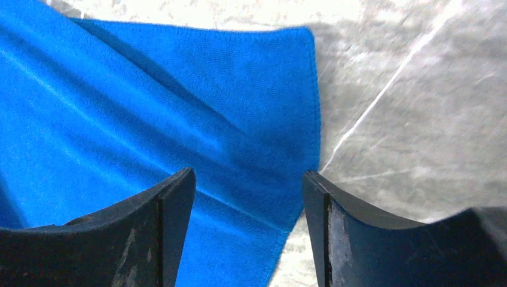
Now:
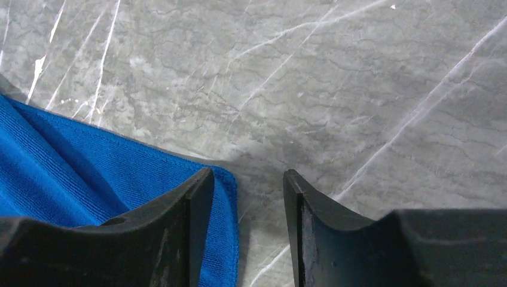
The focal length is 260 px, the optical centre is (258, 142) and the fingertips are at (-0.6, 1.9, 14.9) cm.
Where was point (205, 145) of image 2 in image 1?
[269, 15]
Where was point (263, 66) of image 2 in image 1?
out of view
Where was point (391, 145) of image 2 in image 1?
out of view
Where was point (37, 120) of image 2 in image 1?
[96, 29]
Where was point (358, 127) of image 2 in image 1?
out of view
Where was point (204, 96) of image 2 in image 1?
out of view
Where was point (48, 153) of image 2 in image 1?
[116, 59]
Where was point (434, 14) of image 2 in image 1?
out of view
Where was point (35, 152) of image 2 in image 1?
[106, 62]
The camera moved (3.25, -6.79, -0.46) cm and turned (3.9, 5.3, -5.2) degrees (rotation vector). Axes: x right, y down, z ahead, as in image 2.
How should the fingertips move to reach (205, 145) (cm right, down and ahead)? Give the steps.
In image 1: (269, 15)
Lens distortion: small
Without the rotation = (269, 15) rotated by (-3.9, -5.3, 5.2) degrees = (255, 37)
Parallax in y = 37 - 145 = -108 px
Pixels from centre = 37 - 142 = -105 px
Depth = (focal length × move down - pixels from centre × move ahead) / parallax = (260 × (-6.79) - (-105) × (-0.46)) / (-108) = (-1765.4 - 48.3) / (-108) = -1813.7 / (-108) = 16.8 cm
Right of the camera = (x - centre x) × depth / focal length = (205 - 258) × 16.8 / 260 = -3.4 cm
Down from the camera = (y - centre y) × depth / focal length = (145 - 142) × 16.8 / 260 = 0.2 cm
From the fingertips = (right, down, depth) - fingertips = (-3.4, 0.2, 16.8) - (-0.6, 1.9, 14.9) = (-2.8, -1.7, 1.9) cm
Between the fingers? no
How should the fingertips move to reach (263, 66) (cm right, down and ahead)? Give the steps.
In image 1: out of view, so can't triangulate
Estimated depth ≈ 15.6 cm
Right of the camera = (x - centre x) × depth / focal length = (263 - 258) × 15.6 / 260 = 0.3 cm
Down from the camera = (y - centre y) × depth / focal length = (66 - 142) × 15.6 / 260 = -4.6 cm
From the fingertips = (right, down, depth) - fingertips = (0.3, -4.6, 15.6) - (-0.6, 1.9, 14.9) = (0.9, -6.5, 0.7) cm
Between the fingers? no
